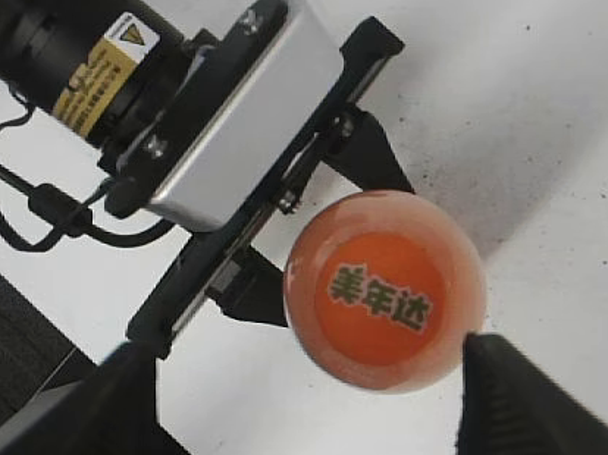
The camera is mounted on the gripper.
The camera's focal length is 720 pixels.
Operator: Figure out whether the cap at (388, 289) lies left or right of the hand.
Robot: Right
